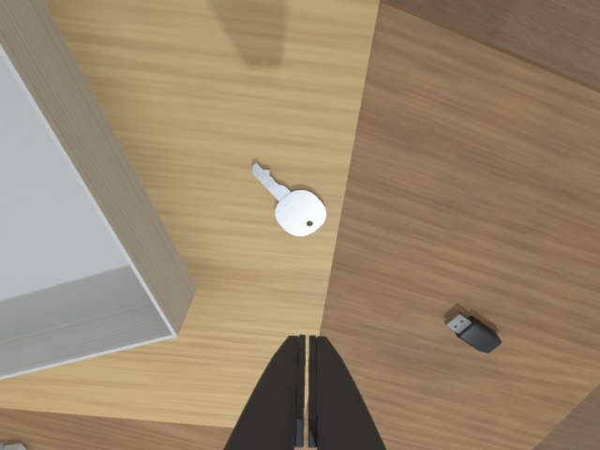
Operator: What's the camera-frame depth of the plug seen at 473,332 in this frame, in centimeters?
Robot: Roughly 24.9 centimeters from the viewpoint.
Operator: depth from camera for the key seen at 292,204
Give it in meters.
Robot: About 0.214 meters from the camera.
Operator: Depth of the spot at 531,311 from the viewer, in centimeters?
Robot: Approximately 25.3 centimeters.
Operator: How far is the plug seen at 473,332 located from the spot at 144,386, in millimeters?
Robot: Around 237 millimeters, point to point.
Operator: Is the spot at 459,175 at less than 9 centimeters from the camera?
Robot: no
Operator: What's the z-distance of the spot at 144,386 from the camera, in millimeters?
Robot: 288 millimeters, roughly.
